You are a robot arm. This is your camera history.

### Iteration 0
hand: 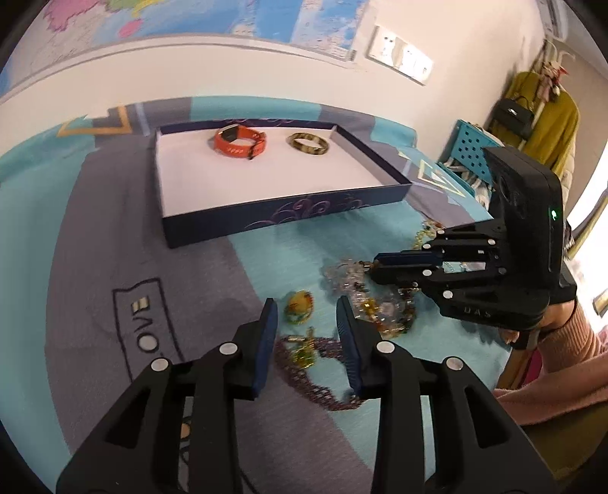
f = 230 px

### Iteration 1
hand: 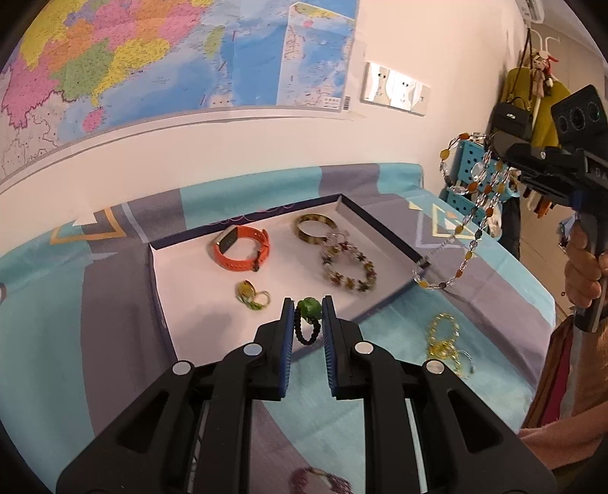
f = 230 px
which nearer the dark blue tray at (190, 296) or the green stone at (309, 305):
the green stone
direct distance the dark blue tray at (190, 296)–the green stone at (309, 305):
15.6 centimeters
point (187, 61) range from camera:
20.3 centimeters
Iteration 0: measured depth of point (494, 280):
12.4 centimeters
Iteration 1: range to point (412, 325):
23.1 centimeters
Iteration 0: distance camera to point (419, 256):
17.4 centimeters
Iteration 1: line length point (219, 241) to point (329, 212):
18.8 centimeters
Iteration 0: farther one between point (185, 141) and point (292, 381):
point (185, 141)
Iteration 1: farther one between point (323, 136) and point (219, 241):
point (323, 136)
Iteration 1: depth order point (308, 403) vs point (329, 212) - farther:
point (329, 212)
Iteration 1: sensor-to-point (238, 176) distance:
35.2 centimeters
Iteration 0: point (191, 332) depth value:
12.3 centimeters
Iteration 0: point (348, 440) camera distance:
9.9 centimeters
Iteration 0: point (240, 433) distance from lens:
9.0 centimeters
